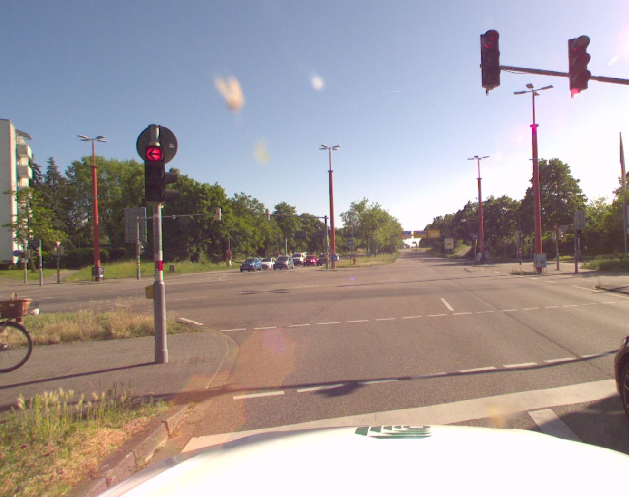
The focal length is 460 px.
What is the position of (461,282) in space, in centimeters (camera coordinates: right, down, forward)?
(731, 167, 2169)

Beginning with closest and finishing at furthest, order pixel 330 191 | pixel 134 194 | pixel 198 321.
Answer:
pixel 198 321
pixel 330 191
pixel 134 194

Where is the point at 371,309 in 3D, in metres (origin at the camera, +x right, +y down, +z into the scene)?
(1.64, 1.68, 12.57)

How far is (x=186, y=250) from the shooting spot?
67131 mm

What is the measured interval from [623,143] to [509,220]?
37.6 m

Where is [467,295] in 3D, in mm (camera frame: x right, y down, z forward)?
(5431, 1635, 15511)

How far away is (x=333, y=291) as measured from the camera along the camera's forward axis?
1904 cm

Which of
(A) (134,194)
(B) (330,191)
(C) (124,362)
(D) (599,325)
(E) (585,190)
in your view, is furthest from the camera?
(A) (134,194)

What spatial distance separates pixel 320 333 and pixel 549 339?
4.30 m

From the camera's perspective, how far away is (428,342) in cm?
783

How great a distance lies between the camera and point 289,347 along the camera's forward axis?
26.1 feet

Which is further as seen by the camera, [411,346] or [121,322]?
[121,322]

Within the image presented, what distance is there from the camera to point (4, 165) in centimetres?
6367

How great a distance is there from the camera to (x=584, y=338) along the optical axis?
7.37 metres

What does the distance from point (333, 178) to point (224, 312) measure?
3677 cm

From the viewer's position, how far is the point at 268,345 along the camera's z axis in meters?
8.34

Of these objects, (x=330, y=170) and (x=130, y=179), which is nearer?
(x=330, y=170)

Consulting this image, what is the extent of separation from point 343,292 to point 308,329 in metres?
8.65

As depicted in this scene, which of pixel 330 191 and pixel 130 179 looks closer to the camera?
pixel 330 191

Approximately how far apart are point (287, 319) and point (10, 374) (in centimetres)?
558

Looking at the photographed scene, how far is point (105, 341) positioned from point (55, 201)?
87653mm

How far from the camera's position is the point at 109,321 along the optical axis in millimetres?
10560

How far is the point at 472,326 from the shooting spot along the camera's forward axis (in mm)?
9279
